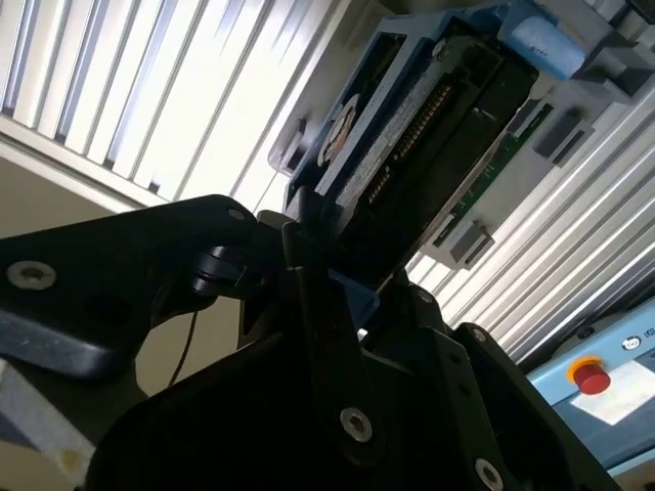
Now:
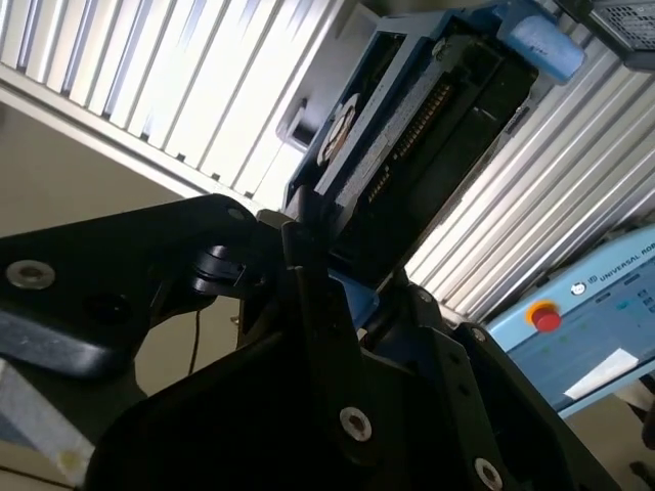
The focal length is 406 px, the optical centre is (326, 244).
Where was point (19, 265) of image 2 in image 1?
on the gripper
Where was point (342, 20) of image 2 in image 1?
[348, 24]
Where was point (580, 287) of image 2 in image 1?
[634, 342]
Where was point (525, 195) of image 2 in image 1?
[567, 232]
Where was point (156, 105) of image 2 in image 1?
[122, 128]
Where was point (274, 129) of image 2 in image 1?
[266, 155]
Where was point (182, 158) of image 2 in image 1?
[157, 189]
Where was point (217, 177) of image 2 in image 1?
hidden
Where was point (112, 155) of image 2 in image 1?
[72, 187]
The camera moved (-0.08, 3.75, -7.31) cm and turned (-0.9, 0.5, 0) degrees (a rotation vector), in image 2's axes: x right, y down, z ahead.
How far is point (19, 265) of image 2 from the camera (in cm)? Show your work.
Same point in image 1: it moves with the camera, so can't triangulate
Depth by eye ~ 6.7 cm
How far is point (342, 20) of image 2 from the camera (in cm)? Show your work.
Same point in image 1: (348, 24)
Lens distortion: small
Corrected for the turn = (348, 24) rotated by (0.9, -0.5, 0) degrees = (345, 16)
Shift in y = 16 - 20 = -4 px, too small to triangulate
Depth by eye ~ 36.1 cm
